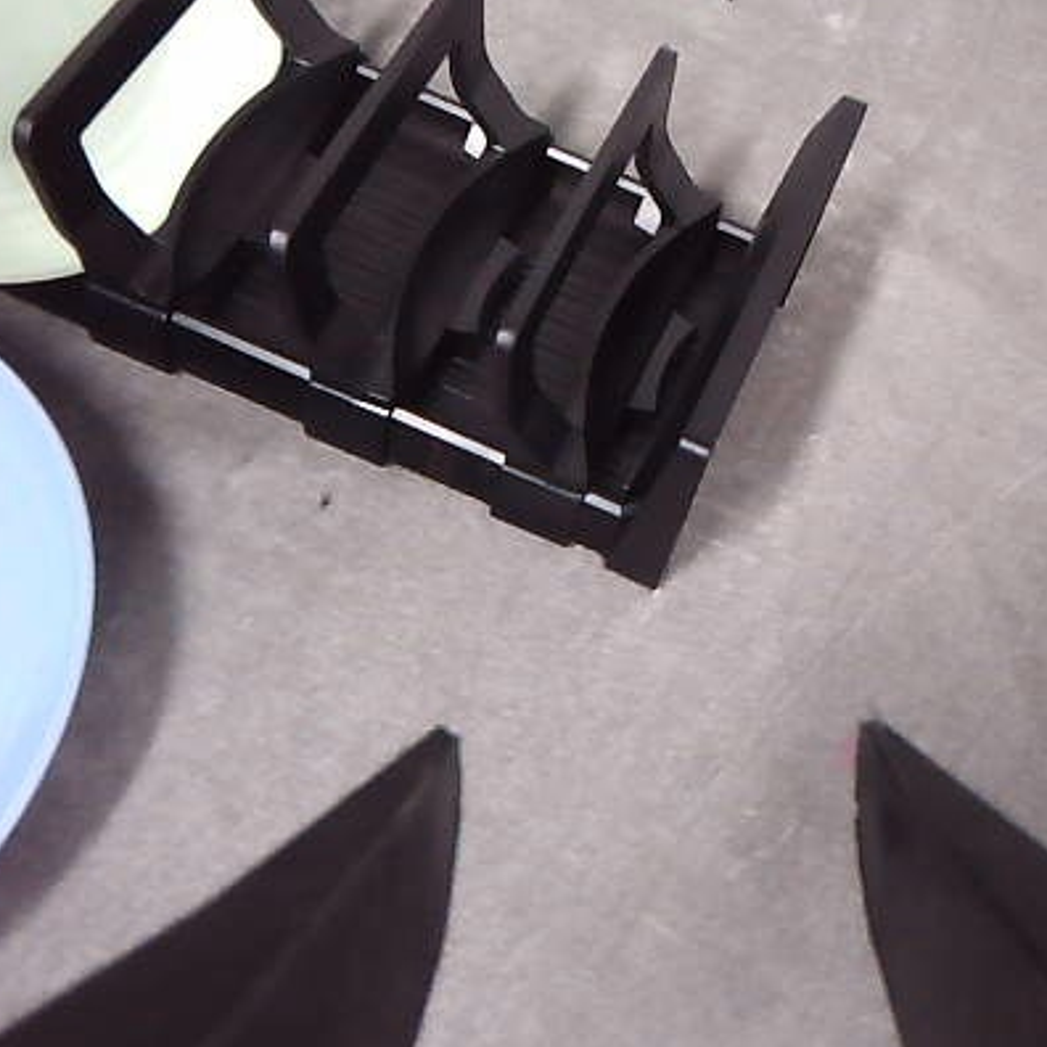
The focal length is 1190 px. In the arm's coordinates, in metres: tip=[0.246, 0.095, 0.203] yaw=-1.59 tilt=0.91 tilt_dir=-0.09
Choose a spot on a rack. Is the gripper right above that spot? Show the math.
Rack: pixel (464, 302)
Where the gripper would land: (583, 1008)
Error right in the picture ~ -0.043 m
Error up in the picture ~ 0.183 m
Picture right, in the arm's axes = (cos(yaw), sin(yaw)) = (cos(-1.59), sin(-1.59)) = (-0.019, -1.000)
Picture up, in the arm's axes = (-sin(yaw), cos(yaw)) = (1.000, -0.019)
Move = error right * picture right + error up * picture up = -0.043 * (-0.019, -1.000) + 0.183 * (1.000, -0.019) = (0.184, 0.040) m
Target = tip + move = (0.246, 0.095) + (0.184, 0.040) = (0.430, 0.135) m
Distance to move = sqrt(0.184**2 + 0.040**2) = 0.188 m
Lined up (within 0.02 m)? 0.188 >= 0.02, so no
